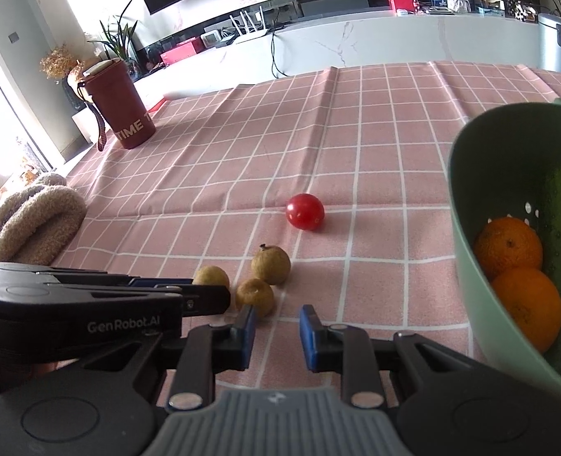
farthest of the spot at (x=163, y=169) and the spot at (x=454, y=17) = the spot at (x=454, y=17)
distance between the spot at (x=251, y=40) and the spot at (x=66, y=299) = 168.0cm
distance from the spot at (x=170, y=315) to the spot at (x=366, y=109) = 31.2cm
